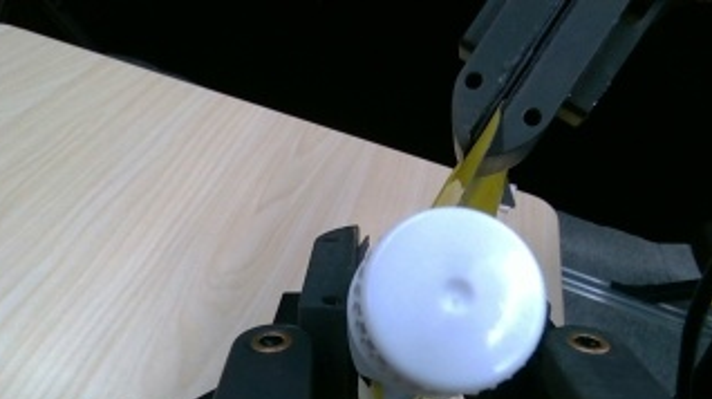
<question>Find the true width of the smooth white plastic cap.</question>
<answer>around 1.2 inches</answer>
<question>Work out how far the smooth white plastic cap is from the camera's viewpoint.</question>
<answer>around 2.8 inches</answer>
